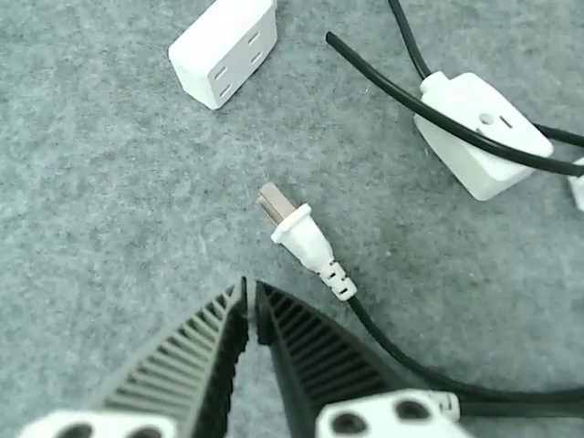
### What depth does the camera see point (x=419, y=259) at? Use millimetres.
~151 millimetres

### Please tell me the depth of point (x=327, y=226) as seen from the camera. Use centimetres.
~15.1 centimetres

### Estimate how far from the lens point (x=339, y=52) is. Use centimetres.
~15.8 centimetres

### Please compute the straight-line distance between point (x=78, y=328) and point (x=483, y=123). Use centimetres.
~15.6 centimetres

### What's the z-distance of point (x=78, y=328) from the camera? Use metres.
~0.143 metres

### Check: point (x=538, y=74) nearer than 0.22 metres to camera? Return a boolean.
True

